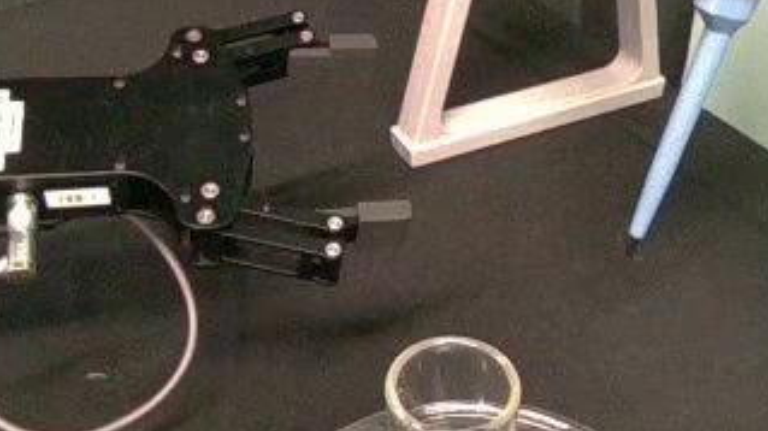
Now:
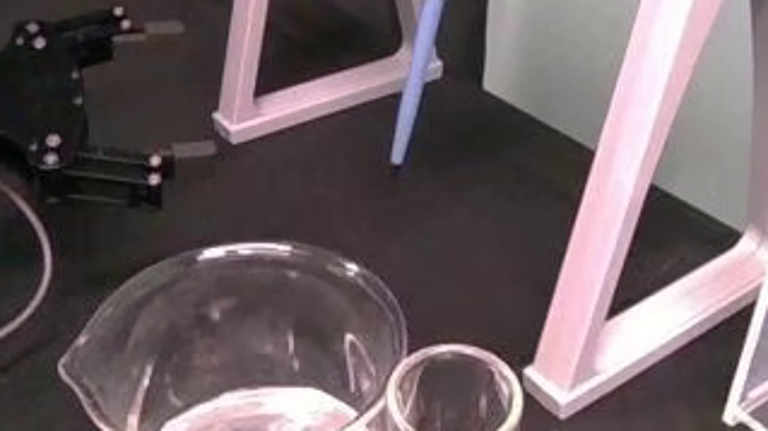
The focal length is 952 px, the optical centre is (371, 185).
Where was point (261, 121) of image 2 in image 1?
[448, 141]
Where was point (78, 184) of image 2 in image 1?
[237, 246]
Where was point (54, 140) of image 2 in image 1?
[210, 190]
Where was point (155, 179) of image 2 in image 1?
[334, 249]
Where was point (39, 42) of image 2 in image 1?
[201, 55]
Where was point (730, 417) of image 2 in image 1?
out of view
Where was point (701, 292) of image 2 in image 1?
out of view
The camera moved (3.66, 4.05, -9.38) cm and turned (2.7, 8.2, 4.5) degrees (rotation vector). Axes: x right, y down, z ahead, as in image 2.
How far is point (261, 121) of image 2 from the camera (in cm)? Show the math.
Same point in image 1: (448, 141)
Lens distortion: small
Corrected for the turn = (448, 141) rotated by (-2.7, -8.2, -4.5) degrees = (310, 185)
Parallax in y = 185 − 121 = 64 px
Pixels from centre = 185 − 185 = 0 px
Depth = (focal length × move down − pixels from centre × move ahead) / parallax = (952 × 4.05 − 0 × (-9.38)) / 64 = (3855.6 − 0) / 64 = 3855.6 / 64 = 60.2 cm
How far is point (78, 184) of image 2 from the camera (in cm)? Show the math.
Same point in image 1: (237, 246)
Lens distortion: small
Corrected for the turn = (237, 246) rotated by (-2.7, -8.2, -4.5) degrees = (101, 310)
Parallax in y = 310 − 184 = 126 px
Pixels from centre = 310 − 185 = 125 px
Depth = (focal length × move down − pixels from centre × move ahead) / parallax = (952 × 4.05 − 125 × (-9.38)) / 126 = (3855.6 − (-1172.5)) / 126 = 5028.1 / 126 = 39.9 cm
